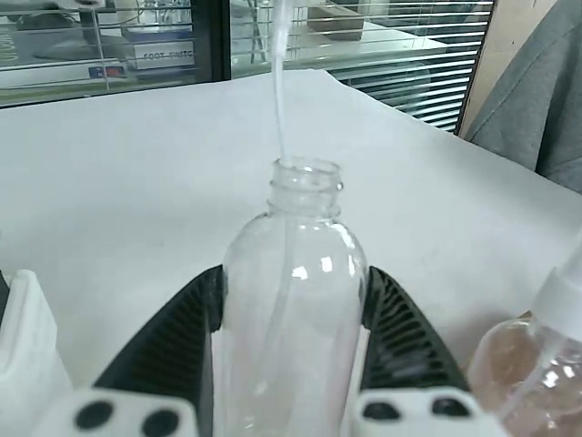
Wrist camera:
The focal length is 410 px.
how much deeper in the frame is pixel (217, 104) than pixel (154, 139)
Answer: Around 10.0 cm.
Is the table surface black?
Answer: No, it's white.
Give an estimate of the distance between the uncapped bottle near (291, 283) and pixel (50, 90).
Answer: Around 77.5 cm.
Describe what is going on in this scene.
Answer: A gripper with black fingers holds a clear, empty-looking bottle upright over a white surface, with a thin tube running down into its open neck. Another bottle with a white top stands to the right, and a white object is partly visible on the left. Behind the table there are glass panes with blinds, and some grey fabric is at the upper right.
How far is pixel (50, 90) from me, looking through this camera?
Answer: Around 72.0 cm.
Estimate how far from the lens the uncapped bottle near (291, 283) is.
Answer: Around 12.7 cm.
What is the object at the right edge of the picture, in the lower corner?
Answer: A clear bottle with a white top
